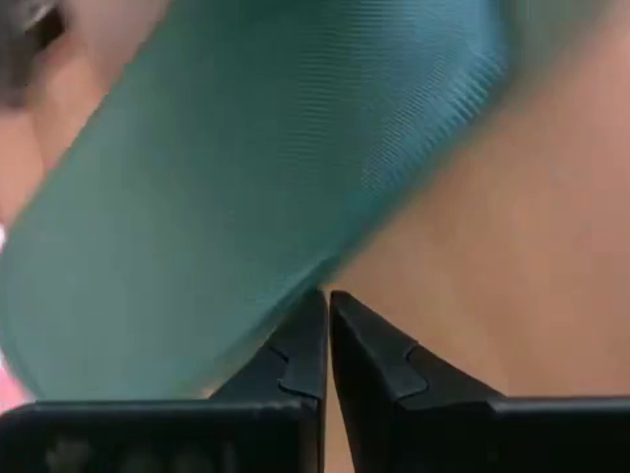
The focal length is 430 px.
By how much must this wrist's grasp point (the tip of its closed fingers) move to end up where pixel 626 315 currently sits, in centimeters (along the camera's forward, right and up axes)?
(10.2, 14.5, -2.0)

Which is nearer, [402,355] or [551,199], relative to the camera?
[402,355]

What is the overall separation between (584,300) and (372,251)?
0.11 m

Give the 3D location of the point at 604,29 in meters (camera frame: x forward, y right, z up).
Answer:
(0.233, 0.155, 0.111)

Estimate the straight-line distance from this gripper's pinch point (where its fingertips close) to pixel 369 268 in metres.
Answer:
0.15

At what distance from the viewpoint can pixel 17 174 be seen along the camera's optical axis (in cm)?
36.2

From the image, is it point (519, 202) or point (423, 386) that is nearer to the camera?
point (423, 386)

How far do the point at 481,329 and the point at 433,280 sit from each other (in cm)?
3.6

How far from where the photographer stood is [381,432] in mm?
68

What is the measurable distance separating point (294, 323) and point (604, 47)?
0.25 m

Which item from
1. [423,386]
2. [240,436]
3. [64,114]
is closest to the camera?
[240,436]

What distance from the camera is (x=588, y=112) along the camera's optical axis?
22.9 centimetres

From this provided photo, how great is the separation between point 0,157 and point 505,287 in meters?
0.42

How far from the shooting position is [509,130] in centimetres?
24.3

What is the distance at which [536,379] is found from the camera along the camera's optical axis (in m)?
0.23

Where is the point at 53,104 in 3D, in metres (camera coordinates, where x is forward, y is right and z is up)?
(0.367, -0.231, 0.116)

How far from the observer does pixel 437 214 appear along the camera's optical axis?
0.25 meters

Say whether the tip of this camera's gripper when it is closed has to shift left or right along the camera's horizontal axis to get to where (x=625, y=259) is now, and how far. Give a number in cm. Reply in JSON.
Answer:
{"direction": "right", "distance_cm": 14.7}

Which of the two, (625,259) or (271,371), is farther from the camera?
(625,259)

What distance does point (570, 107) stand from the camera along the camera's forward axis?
233mm

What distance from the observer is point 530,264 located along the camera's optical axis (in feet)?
0.76

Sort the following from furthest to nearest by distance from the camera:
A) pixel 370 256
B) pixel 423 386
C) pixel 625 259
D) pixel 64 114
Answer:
pixel 64 114, pixel 370 256, pixel 625 259, pixel 423 386

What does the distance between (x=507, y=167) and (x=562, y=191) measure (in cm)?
3.0

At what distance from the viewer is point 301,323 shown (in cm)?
8.4

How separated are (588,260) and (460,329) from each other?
0.241 feet

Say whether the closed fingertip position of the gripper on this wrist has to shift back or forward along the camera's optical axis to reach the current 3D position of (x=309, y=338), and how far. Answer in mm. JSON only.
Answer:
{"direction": "back", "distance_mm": 32}

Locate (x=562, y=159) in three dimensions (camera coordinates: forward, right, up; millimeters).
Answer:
(231, 131, 41)
